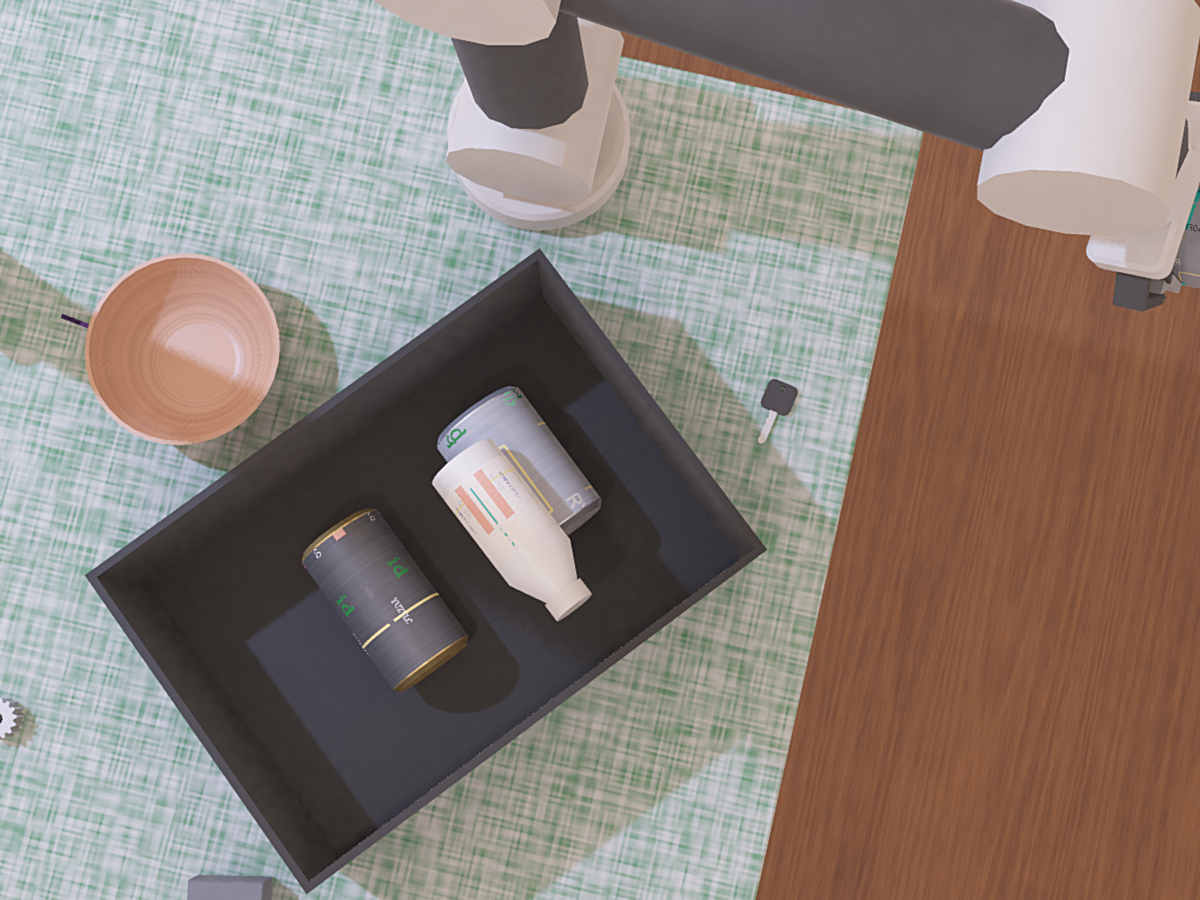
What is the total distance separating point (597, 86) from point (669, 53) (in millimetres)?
1161

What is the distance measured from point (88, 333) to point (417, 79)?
1.046ft

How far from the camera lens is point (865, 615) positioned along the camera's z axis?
82.97 inches

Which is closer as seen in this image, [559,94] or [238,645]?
[559,94]

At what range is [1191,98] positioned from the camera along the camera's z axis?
3.398ft

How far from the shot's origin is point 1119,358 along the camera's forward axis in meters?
2.153

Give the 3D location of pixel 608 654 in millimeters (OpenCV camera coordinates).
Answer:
(6, 152, 1166)

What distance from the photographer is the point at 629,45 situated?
221.2cm

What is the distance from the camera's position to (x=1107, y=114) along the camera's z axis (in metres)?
0.831

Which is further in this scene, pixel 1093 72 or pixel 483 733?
pixel 483 733

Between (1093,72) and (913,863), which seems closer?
(1093,72)

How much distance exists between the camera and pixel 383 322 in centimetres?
120.3

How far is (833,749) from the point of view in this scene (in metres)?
2.084

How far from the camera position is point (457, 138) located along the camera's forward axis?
1090 millimetres

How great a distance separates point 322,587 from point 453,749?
0.510 feet

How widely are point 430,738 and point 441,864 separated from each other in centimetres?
9.1

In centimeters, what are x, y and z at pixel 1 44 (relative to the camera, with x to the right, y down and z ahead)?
(-46.9, -31.8, 123.2)
